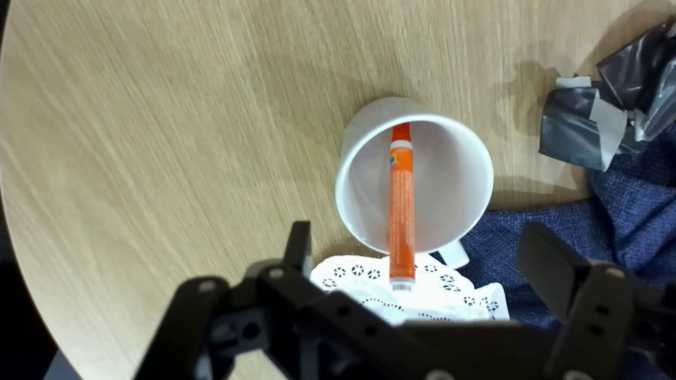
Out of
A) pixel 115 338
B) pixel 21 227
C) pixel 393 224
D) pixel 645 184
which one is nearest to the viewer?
pixel 393 224

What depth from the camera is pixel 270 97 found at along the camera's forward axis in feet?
0.952

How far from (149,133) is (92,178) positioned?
0.063 m

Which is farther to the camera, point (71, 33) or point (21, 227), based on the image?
point (21, 227)

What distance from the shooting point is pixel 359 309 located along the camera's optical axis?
92mm

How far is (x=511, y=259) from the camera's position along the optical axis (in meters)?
0.355

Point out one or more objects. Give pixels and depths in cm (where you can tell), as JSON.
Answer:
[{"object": "orange marker", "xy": [401, 211], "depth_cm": 24.5}, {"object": "white mug", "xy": [364, 119]}]

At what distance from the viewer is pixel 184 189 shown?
318 millimetres

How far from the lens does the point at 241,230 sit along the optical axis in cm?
33.8

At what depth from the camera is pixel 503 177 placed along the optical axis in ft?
1.087

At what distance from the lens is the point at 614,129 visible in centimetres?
25.9

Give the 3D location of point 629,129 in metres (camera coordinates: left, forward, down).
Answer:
(-0.211, 0.285, -0.045)

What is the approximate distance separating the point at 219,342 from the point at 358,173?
0.672ft

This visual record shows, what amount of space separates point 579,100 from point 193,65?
271mm

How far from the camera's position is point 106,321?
14.67 inches

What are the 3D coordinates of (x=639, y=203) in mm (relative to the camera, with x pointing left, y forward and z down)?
(-236, 306, 10)

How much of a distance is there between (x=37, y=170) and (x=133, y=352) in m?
0.202

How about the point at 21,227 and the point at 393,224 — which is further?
the point at 21,227
